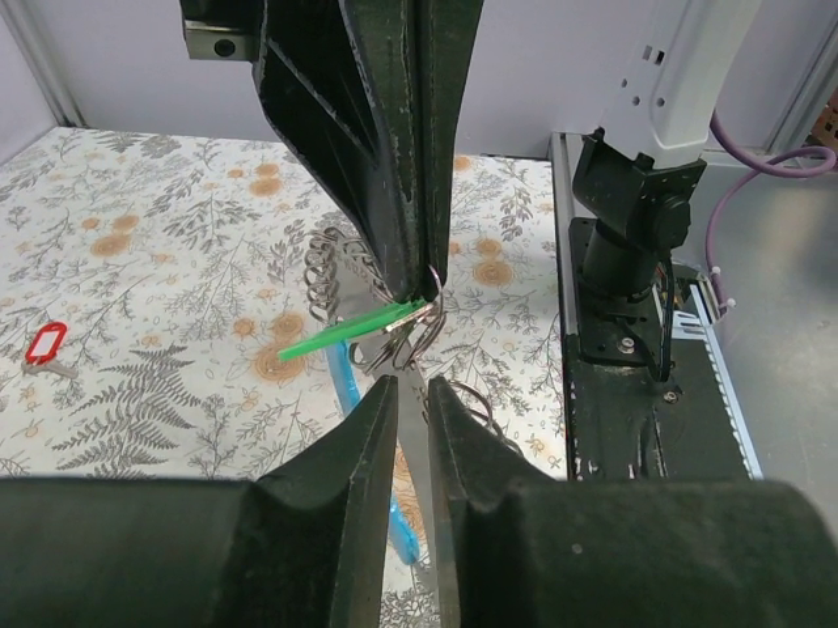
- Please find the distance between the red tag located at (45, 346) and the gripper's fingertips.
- The separation between the fingertips and the red tag located at (45, 346) measures 0.434 m.
